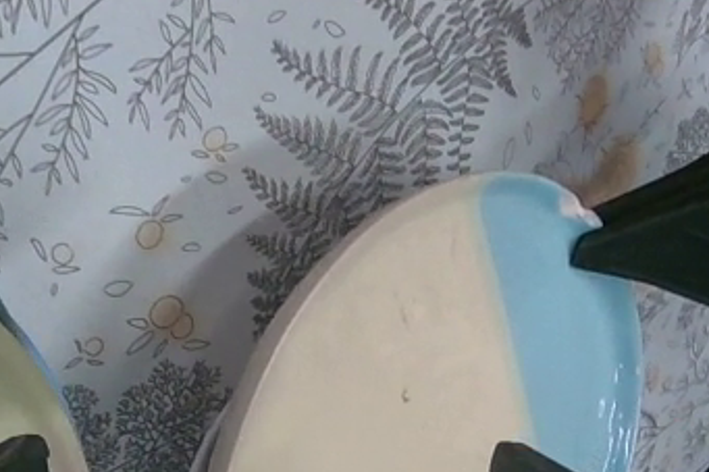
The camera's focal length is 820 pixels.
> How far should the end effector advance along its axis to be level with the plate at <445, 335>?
0.087 metres
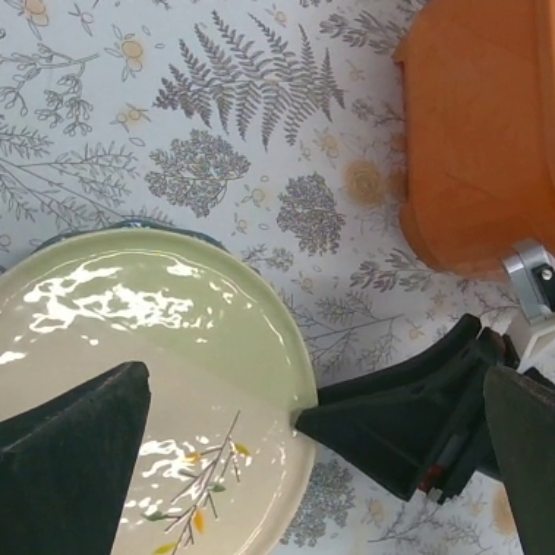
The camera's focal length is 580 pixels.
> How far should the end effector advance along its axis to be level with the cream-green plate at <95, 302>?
0.104 metres
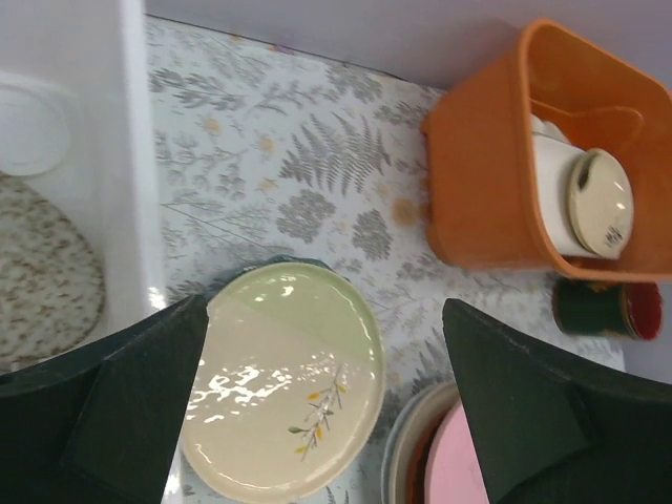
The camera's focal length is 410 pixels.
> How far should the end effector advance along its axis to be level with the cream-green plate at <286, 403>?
0.051 metres
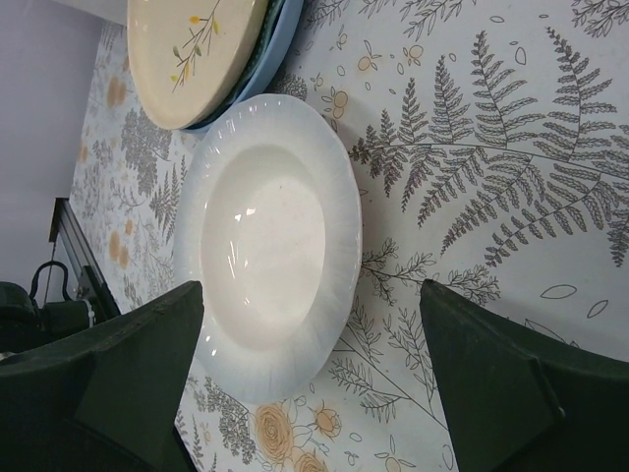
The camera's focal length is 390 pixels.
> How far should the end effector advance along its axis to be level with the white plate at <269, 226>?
0.099 metres
